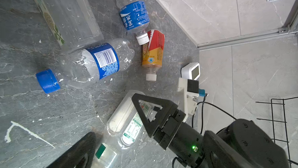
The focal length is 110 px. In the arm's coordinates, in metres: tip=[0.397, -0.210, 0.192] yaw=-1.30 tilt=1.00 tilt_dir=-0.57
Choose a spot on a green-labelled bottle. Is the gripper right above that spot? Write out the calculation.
Green-labelled bottle: at (124, 130)
Going straight down, the gripper lands at: (76, 113)
Error right in the picture: about 0.079 m
Error up in the picture: about -0.040 m
Picture right, in the arm's axes = (cos(yaw), sin(yaw)) = (cos(-1.30), sin(-1.30)) = (0.267, -0.964)
Picture up, in the arm's axes = (-sin(yaw), cos(yaw)) = (0.964, 0.267)
Move = error right * picture right + error up * picture up = 0.079 * (0.267, -0.964) + (-0.040) * (0.964, 0.267) = (-0.017, -0.087) m
Target = tip + move = (0.397, -0.210) + (-0.017, -0.087) = (0.380, -0.297) m
Distance to move = sqrt((-0.017)^2 + (-0.087)^2) = 0.089 m
Lined up (within 0.02 m)? 0.089 >= 0.02, so no
